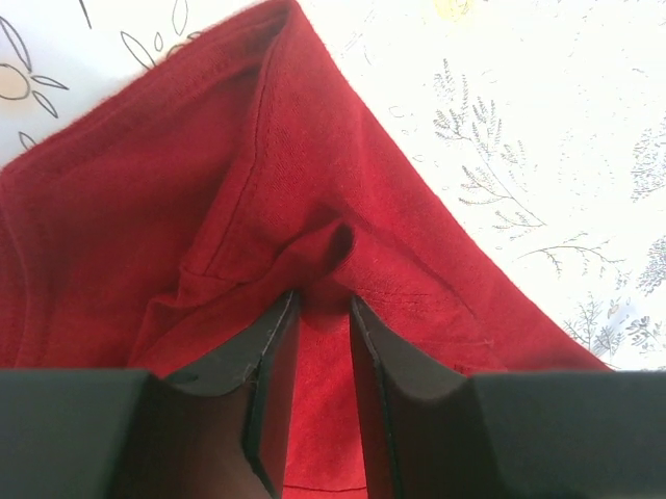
**does pixel <213, 370> sit further than 140 mm away from the lens
Return a boolean.**
False

**Any idea how far pixel <162, 38> is from pixel <597, 38> (mm)?**
169 mm

**Give me the range from the camera to pixel <597, 38>. Answer in mm.**
166 mm

